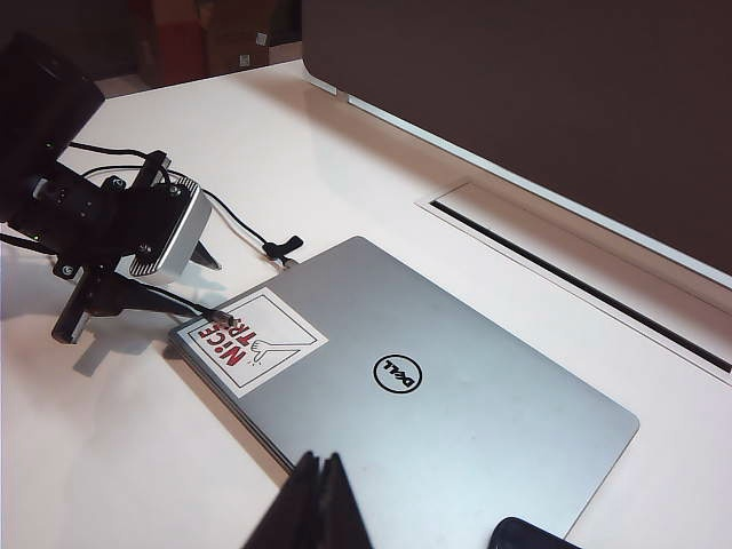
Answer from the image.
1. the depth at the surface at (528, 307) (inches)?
roughly 21.2 inches
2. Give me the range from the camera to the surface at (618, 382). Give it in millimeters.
roughly 470 millimeters
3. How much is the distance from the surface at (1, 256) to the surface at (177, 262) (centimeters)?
roughly 29.6 centimeters
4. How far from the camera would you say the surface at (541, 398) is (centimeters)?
roughly 42.3 centimeters
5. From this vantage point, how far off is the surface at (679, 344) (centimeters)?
roughly 51.7 centimeters
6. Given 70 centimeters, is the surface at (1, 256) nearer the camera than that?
yes
